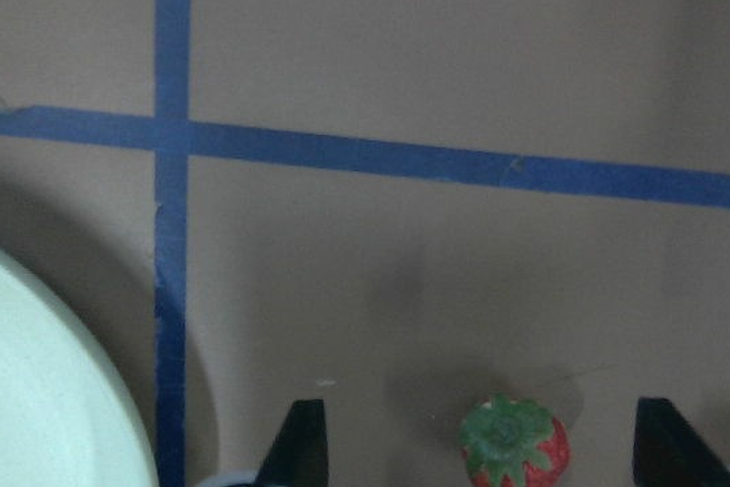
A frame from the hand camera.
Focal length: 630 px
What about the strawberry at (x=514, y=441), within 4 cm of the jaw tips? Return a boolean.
True
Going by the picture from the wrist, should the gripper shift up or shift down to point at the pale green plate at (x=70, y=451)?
Down.
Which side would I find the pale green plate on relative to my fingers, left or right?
Left.
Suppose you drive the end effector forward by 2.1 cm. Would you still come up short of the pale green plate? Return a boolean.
True
